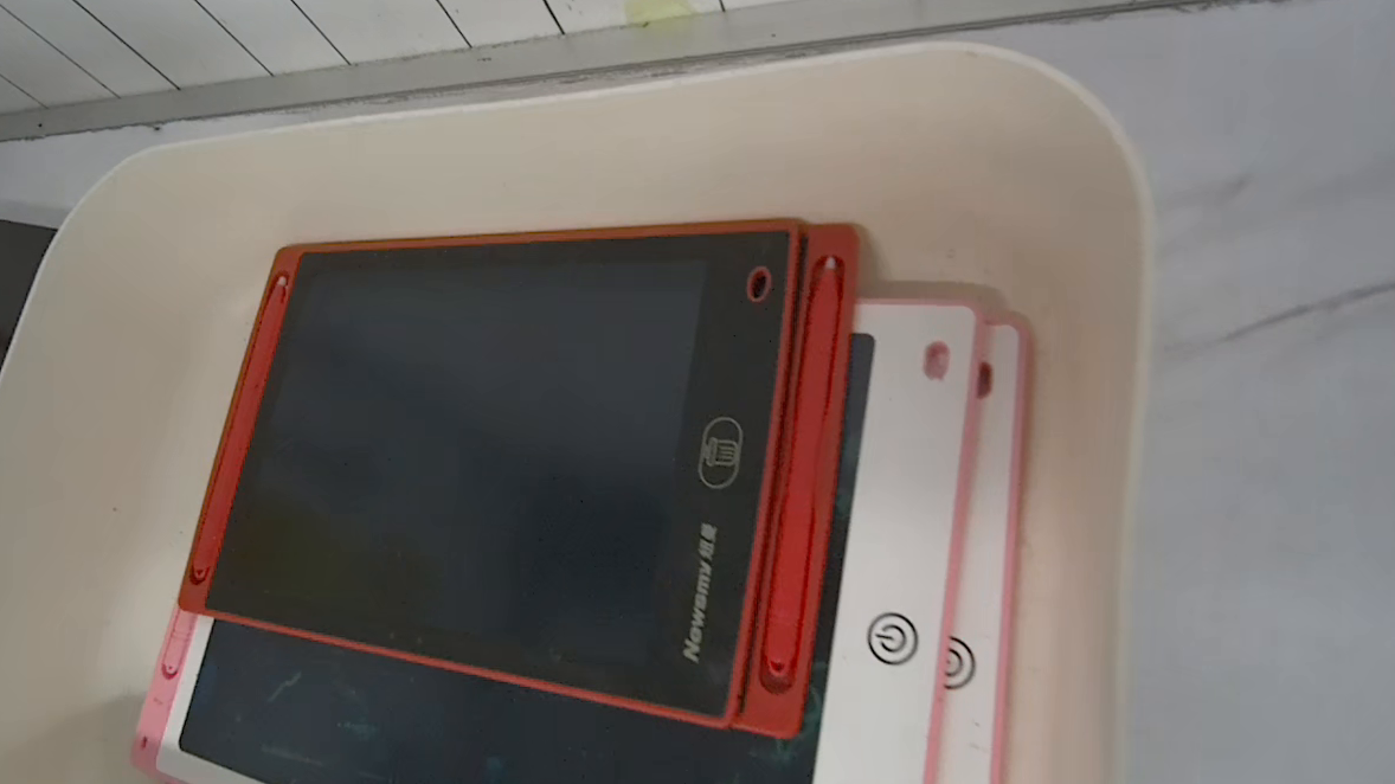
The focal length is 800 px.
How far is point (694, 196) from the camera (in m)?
0.253
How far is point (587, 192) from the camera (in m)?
0.265
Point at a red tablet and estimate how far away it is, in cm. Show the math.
Location: (525, 463)
Edge pixels: (487, 676), (559, 234)
Span in the image = sqrt((559 - 487)^2 + (676 - 234)^2) = 448 px
True span ≈ 14.5 cm
Distance = focal length * true span / span in the image = 800 * 14.5 / 448 = 25.9 cm
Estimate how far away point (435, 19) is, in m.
0.367
